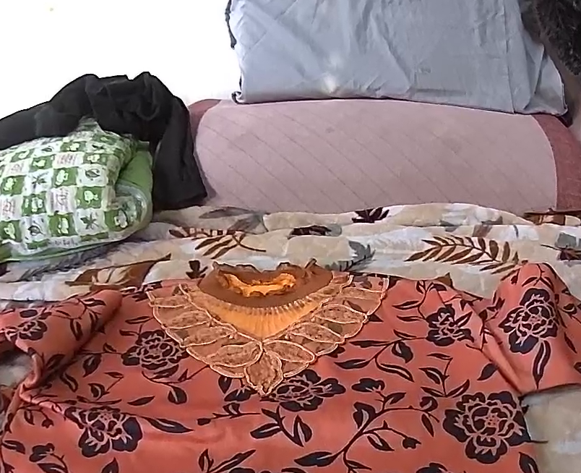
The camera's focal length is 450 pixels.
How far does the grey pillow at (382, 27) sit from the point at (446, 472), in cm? 75.3
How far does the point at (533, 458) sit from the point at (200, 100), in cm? 88.9
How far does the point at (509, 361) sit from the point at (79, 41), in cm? 108.5
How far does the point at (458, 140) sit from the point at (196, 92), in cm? 55.2
